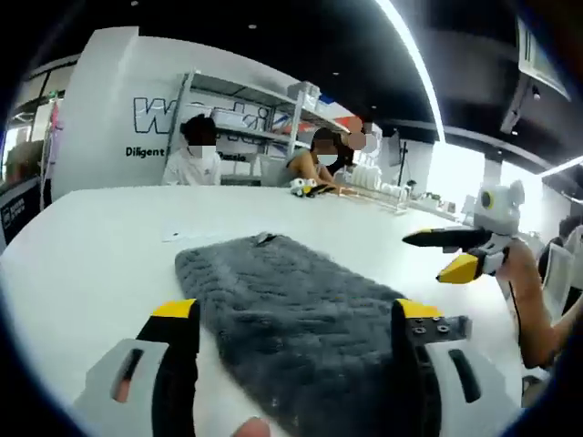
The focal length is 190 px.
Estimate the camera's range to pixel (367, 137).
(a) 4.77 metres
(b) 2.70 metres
(a)
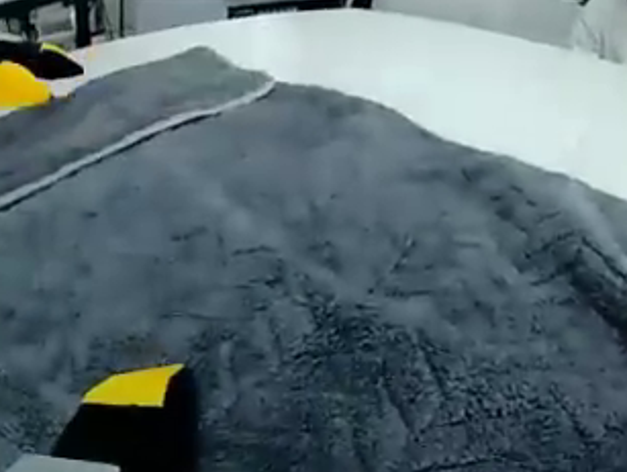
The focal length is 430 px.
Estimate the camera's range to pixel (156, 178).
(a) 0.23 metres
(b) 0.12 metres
(a)
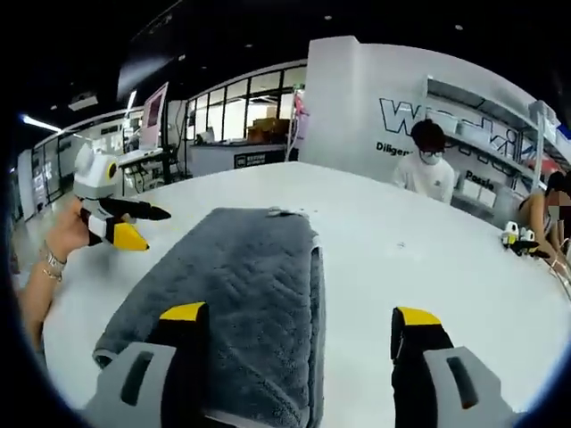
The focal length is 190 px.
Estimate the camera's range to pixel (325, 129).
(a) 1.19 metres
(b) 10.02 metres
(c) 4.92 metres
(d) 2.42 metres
(d)
